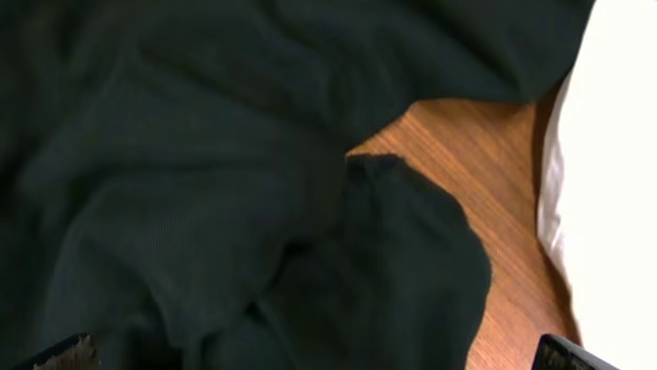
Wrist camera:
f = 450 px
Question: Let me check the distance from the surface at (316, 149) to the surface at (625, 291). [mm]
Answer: About 199 millimeters.

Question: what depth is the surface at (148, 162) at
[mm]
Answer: About 168 millimeters.

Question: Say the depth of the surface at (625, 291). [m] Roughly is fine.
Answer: About 0.25 meters.

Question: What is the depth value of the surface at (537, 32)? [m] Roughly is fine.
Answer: About 0.21 meters.

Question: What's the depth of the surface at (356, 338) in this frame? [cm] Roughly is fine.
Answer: About 20 centimeters.

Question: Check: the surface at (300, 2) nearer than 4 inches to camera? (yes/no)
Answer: No.

